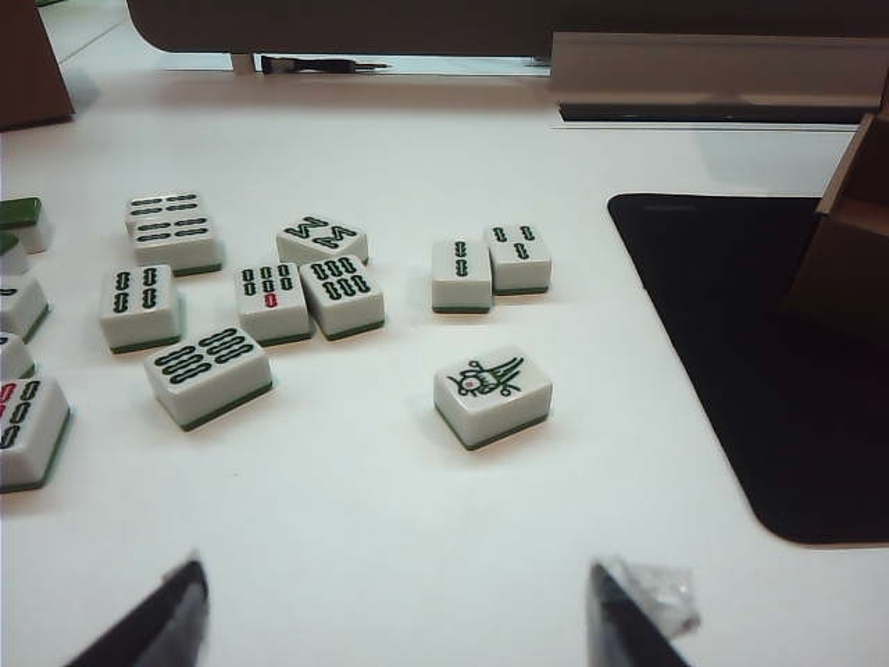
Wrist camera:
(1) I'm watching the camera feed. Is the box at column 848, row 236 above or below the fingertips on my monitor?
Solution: Above.
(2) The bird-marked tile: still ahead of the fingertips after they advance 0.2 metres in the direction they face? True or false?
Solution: False.
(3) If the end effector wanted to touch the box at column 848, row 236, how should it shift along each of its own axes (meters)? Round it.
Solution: Right by 0.20 metres, down by 0.03 metres, forward by 0.23 metres.
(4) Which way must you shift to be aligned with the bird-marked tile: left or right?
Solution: Right.
